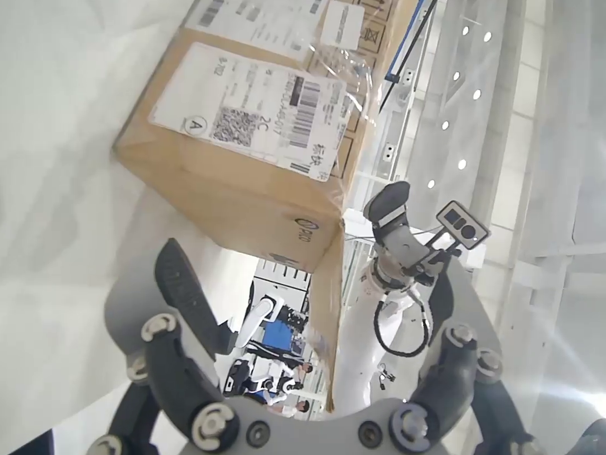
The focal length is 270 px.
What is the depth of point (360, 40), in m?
0.20
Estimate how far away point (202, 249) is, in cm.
37.0
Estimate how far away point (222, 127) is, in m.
0.18
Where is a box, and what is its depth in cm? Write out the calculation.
Pixel: (263, 209)
Endpoints: (135, 108), (356, 160)
Apparent size = sqrt((356 - 135)^2 + (160 - 108)^2) = 227 px
Physical size: about 15.6 cm
Depth = focal length * physical size / apparent size = 270 * 15.6 / 227 = 18.6 cm
